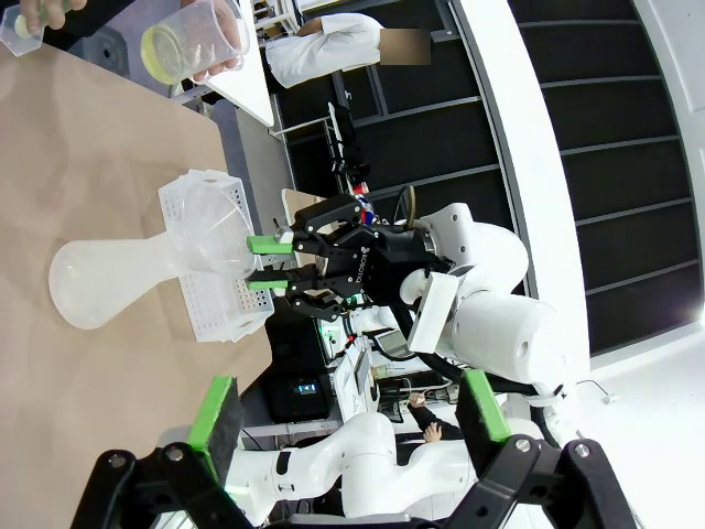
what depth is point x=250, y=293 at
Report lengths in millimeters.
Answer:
~812 millimeters.
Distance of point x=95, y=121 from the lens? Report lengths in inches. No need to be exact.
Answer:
~18 inches.
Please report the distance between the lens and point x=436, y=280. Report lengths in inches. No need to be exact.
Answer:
~12 inches.
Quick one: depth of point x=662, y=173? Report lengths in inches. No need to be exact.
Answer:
~145 inches.
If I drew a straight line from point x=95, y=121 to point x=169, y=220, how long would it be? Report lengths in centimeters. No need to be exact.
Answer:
~21 centimeters.
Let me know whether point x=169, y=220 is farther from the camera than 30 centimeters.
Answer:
Yes.
